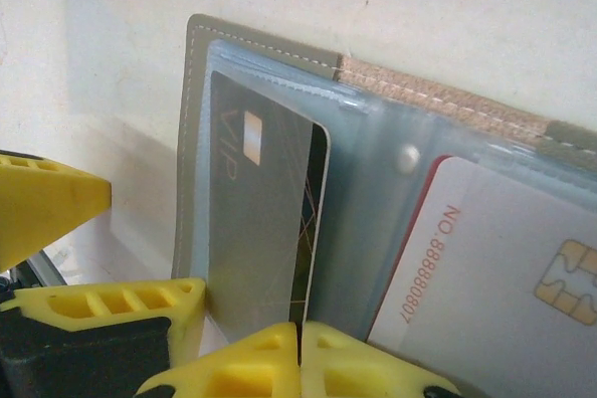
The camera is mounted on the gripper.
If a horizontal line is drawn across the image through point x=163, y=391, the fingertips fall above it.
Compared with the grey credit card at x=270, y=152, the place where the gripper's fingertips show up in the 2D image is lower.
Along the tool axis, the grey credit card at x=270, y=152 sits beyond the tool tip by 2.7 cm.
